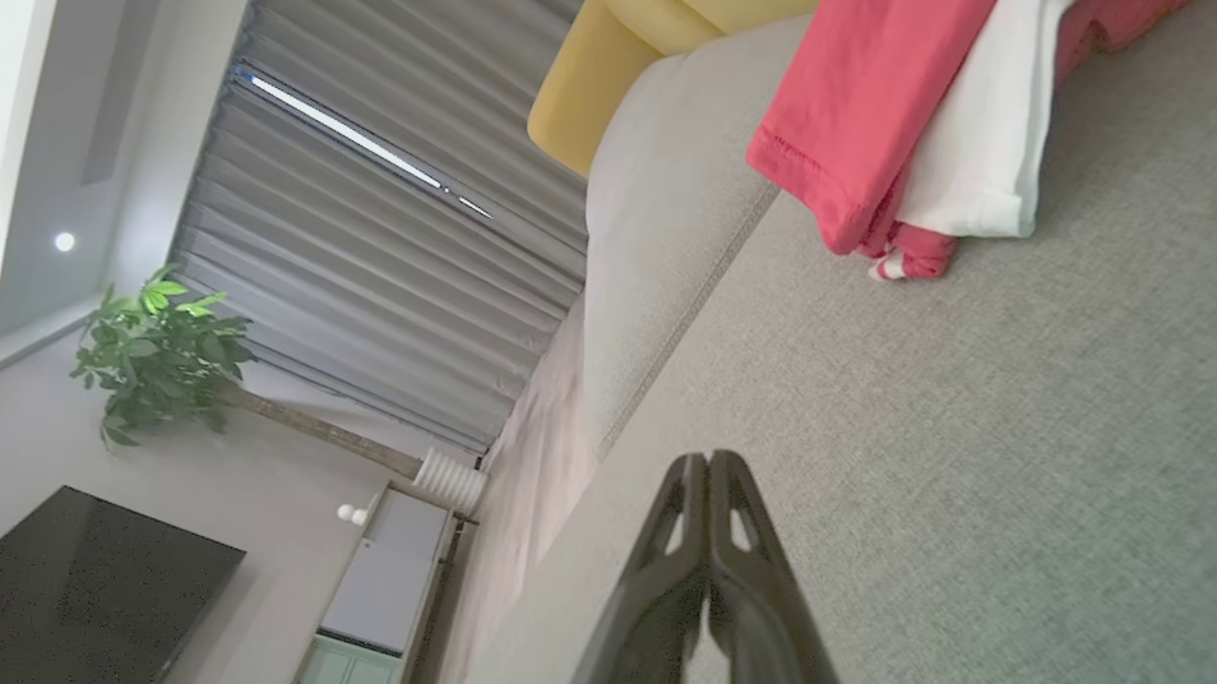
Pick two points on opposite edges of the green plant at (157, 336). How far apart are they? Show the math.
True size ≈ 67.1 cm
Endpoints: (148, 280), (171, 425)
Size in the image = √((171 - 148)² + (425 - 280)²) = 147 px
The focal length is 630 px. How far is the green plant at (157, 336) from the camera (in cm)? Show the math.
Depth = focal length × true size / size in the image = 630 × 67.1 / 147 = 287.6 cm
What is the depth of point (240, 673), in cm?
224.3
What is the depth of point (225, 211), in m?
3.23
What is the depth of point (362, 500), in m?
3.19
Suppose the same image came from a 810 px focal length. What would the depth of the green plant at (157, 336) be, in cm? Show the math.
Depth = focal length × true size / size in the image = 810 × 67.1 / 147 = 369.7 cm
